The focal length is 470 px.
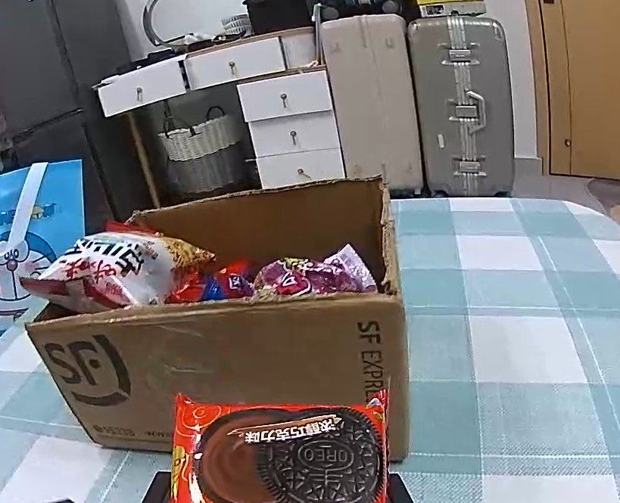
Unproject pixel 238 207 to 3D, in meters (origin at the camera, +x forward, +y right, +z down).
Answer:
(0.368, -0.056, -0.036)

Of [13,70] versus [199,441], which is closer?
[199,441]

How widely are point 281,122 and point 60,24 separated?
1218mm

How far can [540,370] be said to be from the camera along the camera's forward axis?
294 millimetres

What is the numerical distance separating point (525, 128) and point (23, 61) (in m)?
2.54

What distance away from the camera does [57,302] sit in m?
0.26

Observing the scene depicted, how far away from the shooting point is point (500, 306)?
37.4cm

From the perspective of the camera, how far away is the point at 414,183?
6.374 ft

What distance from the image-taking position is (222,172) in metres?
2.21

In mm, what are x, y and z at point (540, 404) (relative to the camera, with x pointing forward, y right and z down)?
(266, 153, 91)

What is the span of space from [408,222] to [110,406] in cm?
41.0

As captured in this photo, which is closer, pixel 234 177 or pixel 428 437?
pixel 428 437

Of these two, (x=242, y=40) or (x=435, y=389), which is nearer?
(x=435, y=389)

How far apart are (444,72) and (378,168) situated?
50.9 centimetres

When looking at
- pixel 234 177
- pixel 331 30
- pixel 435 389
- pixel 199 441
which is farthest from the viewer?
pixel 234 177

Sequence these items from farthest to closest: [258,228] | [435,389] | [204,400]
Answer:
[258,228], [435,389], [204,400]

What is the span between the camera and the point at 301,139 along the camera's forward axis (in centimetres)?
198.4

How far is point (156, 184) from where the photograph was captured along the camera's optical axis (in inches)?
94.77

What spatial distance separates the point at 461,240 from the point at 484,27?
4.853 feet

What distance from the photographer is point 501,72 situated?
1.63 m

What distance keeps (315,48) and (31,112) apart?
146.6 centimetres

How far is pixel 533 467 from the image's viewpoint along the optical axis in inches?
8.77

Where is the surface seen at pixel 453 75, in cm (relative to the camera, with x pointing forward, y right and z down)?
(167.9, 55.6, -71.6)
